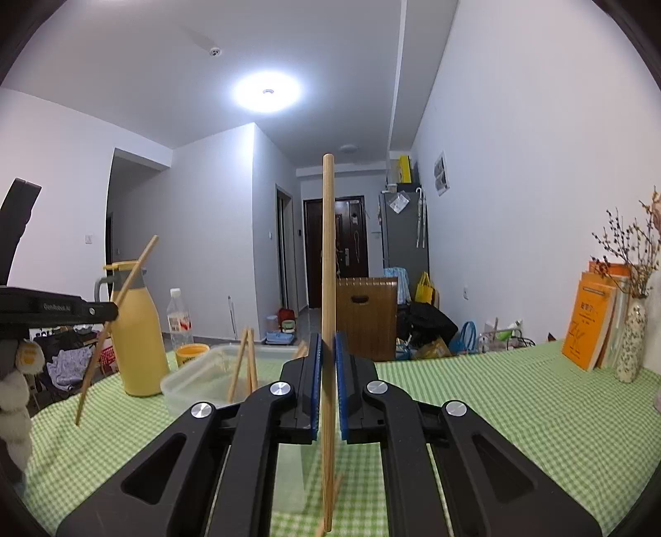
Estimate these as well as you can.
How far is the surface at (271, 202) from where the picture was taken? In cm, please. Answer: Roughly 334.9 cm
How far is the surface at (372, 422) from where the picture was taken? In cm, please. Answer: Roughly 6.6 cm
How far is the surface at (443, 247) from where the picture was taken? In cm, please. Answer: Roughly 232.8 cm
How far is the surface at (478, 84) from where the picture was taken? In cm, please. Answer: Roughly 98.4 cm
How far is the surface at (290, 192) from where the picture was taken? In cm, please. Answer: Roughly 419.0 cm
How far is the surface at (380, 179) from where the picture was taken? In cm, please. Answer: Roughly 464.2 cm
